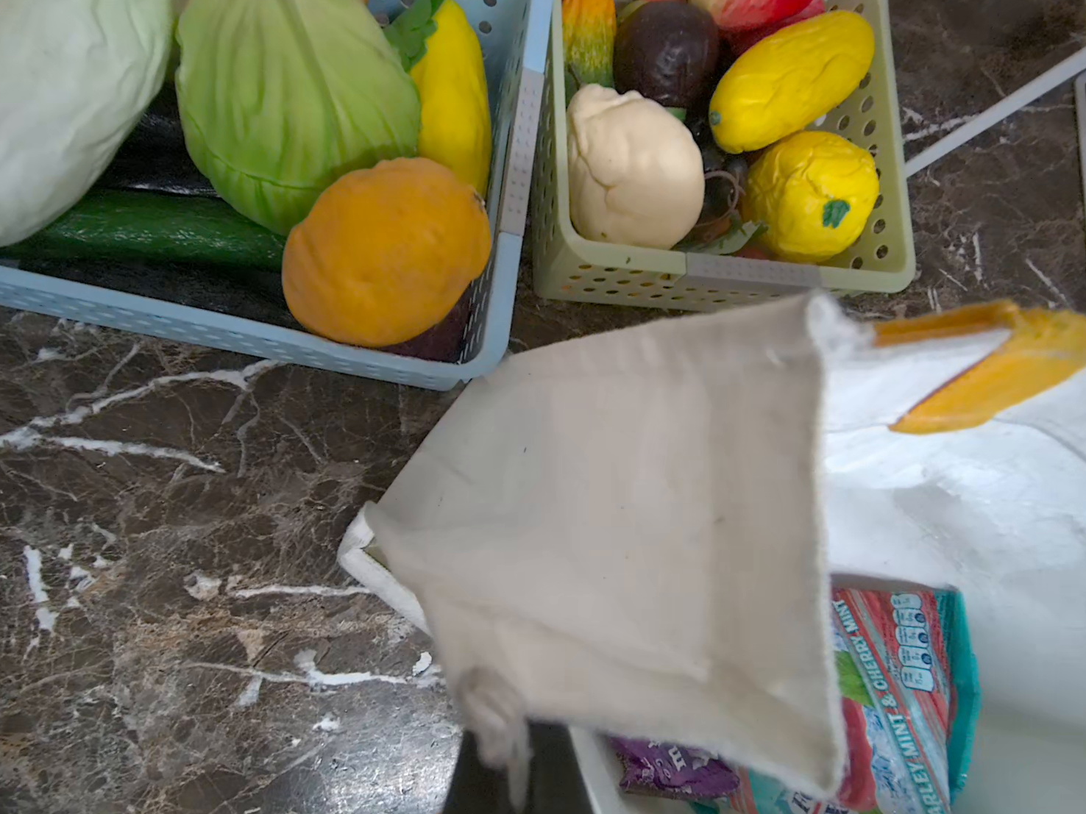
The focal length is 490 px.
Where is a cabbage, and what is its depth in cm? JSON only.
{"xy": [299, 100], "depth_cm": 18.3}
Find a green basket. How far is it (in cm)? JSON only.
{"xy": [579, 268], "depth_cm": 25.7}
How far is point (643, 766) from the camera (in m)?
0.229
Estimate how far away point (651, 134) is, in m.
0.238
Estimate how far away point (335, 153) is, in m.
0.196
